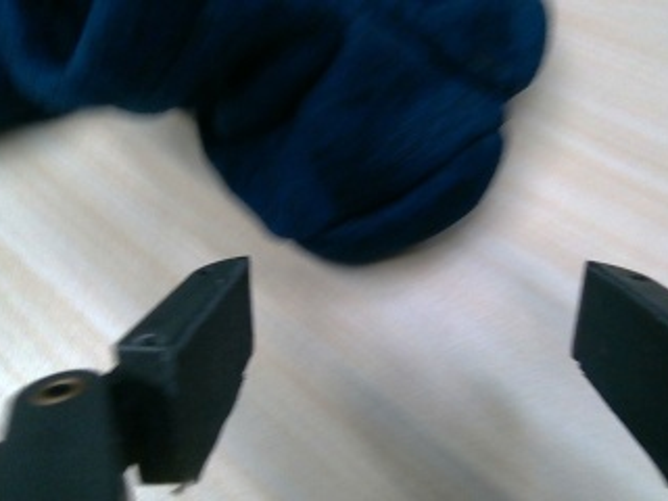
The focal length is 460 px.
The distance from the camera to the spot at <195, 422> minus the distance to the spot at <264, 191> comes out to -7cm.
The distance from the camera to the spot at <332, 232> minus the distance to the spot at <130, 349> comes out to 7cm.
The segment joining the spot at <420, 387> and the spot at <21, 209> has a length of 15cm.
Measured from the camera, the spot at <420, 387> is 13cm away.
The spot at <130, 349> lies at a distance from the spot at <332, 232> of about 8cm.
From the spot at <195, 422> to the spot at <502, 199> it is 12cm.
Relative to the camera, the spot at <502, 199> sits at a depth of 16cm.
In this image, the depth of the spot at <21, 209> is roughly 17cm.
